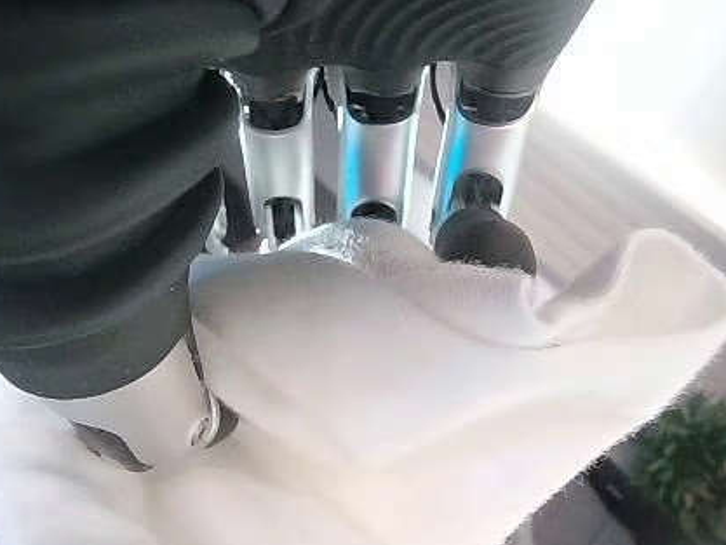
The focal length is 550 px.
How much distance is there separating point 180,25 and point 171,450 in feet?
0.202

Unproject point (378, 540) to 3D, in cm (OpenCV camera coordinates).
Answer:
(0.3, 4.8, 9.4)

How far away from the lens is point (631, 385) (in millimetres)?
91

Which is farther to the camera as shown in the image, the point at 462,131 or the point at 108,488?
the point at 462,131

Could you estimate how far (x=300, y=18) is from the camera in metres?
0.073

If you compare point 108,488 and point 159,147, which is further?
point 108,488

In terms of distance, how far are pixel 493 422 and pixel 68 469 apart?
69 millimetres

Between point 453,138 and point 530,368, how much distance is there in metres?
0.085

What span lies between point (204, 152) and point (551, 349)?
0.056 metres

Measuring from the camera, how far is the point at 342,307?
0.291ft

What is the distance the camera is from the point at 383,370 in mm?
86

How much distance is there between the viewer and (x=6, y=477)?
0.080 meters

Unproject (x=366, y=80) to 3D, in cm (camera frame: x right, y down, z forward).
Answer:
(0.1, -4.3, 13.2)

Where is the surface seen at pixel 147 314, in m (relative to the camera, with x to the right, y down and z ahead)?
(-0.027, 0.005, 0.066)

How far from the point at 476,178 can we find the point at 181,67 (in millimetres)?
110

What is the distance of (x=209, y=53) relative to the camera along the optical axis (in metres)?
0.059

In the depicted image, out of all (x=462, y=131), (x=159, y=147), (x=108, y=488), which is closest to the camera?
(x=159, y=147)

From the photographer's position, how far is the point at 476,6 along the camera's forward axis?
9.5 cm

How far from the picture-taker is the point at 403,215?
0.174 metres

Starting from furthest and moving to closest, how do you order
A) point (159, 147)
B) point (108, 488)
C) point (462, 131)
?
point (462, 131) > point (108, 488) > point (159, 147)

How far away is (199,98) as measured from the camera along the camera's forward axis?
0.209ft

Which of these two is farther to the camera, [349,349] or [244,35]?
[349,349]

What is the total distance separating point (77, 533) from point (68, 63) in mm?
68
